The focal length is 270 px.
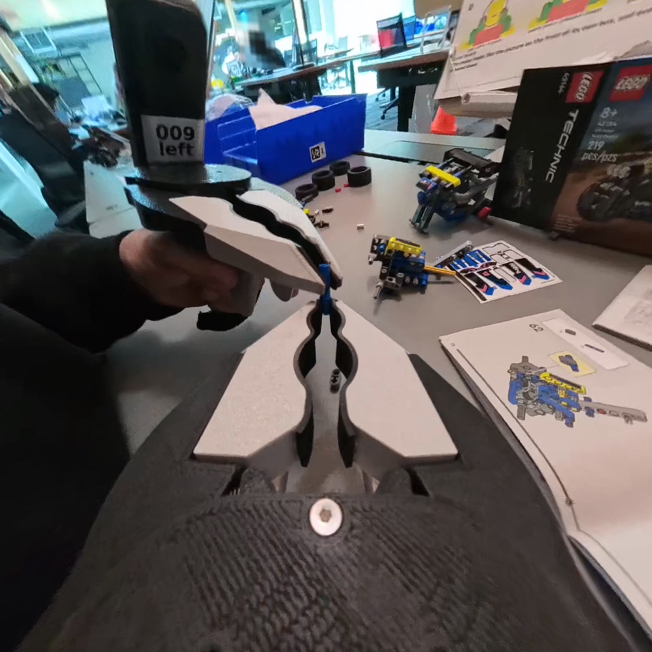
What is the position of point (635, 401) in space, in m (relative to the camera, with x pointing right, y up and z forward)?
(0.181, -0.044, 0.160)

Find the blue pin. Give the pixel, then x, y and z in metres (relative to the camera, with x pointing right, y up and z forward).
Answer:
[327, 304], at (0.001, 0.010, 0.131)

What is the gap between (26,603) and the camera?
0.352 ft

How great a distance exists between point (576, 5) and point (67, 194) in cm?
362.6

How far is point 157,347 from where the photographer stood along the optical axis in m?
0.284

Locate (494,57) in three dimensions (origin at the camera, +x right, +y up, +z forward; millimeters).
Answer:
(218, 347, 354)

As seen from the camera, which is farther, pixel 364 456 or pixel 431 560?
pixel 364 456

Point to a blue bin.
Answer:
[292, 134]

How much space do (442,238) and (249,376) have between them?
327 mm

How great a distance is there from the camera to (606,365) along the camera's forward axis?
0.182 meters

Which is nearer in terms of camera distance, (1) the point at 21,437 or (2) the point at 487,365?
(1) the point at 21,437

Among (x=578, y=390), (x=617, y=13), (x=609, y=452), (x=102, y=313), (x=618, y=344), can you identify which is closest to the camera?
(x=609, y=452)

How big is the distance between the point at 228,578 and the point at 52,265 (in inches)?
11.38

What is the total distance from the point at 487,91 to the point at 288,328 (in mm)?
457

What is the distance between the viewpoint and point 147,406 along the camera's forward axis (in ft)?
0.764

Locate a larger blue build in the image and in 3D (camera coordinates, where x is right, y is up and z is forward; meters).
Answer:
(451,190), at (0.152, 0.163, 0.330)

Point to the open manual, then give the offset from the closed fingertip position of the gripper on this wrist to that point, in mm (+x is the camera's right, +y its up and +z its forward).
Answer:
[550, 405], offset (136, -63, 13)

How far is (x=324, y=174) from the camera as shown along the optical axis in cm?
53.2

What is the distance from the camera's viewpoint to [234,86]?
3664mm

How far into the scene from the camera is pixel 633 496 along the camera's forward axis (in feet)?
0.447

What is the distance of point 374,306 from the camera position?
0.274 m

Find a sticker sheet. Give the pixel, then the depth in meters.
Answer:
(501,271), 0.275 meters
